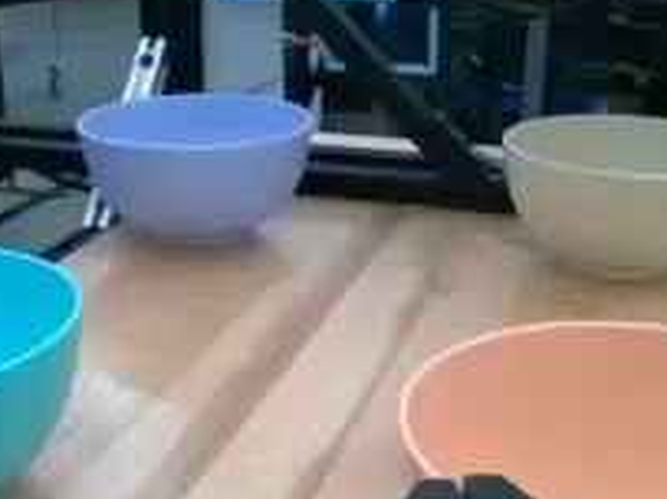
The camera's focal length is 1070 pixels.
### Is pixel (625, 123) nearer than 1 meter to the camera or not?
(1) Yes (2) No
(1)

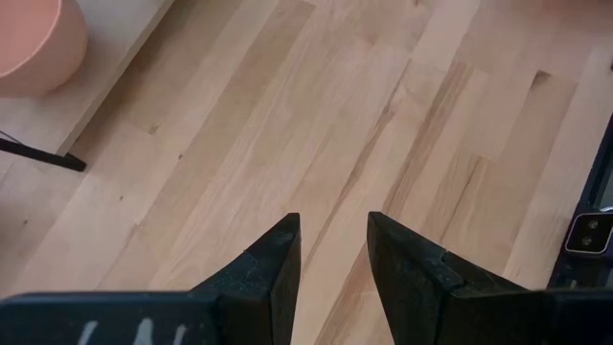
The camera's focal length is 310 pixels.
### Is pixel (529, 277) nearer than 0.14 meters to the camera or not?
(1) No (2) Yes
(1)

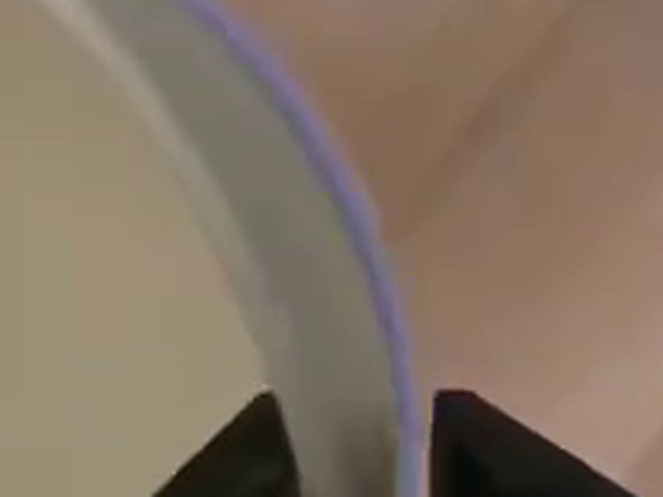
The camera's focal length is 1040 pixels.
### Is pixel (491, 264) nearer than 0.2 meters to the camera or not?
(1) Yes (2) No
(2)

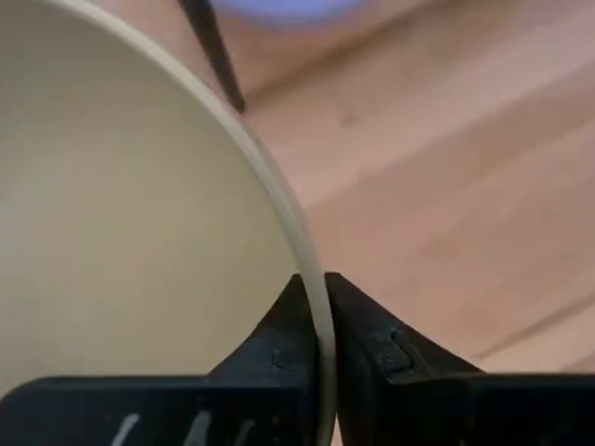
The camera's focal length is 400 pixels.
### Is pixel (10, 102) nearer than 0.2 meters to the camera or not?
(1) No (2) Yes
(2)

